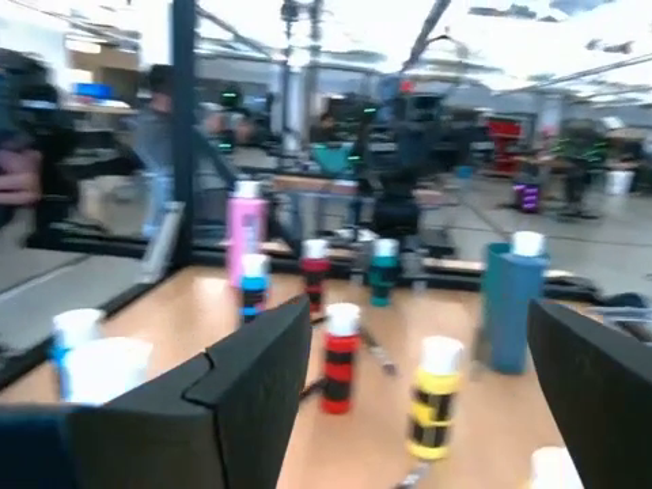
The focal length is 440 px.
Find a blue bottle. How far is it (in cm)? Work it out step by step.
Position in the image: (516, 260)
Endpoints: (504, 372), (520, 232)
Apparent span = sqrt((520 - 504)^2 + (372 - 232)^2) = 141 px
True span ≈ 16.2 cm
Depth = focal length * true span / apparent span = 440 * 16.2 / 141 = 50.6 cm
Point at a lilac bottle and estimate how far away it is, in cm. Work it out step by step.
Position in the image: (247, 204)
Endpoints: (228, 233), (262, 233)
Apparent span = 262 - 228 = 34 px
True span ≈ 5.1 cm
Depth = focal length * true span / apparent span = 440 * 5.1 / 34 = 66.0 cm
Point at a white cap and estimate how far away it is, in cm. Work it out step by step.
Position in the image: (442, 348)
Endpoints: (421, 355), (461, 355)
Apparent span = 461 - 421 = 40 px
True span ≈ 3.1 cm
Depth = focal length * true span / apparent span = 440 * 3.1 / 40 = 34.1 cm
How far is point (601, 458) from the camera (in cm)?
7.8
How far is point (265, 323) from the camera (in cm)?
8.6
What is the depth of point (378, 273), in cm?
66.1
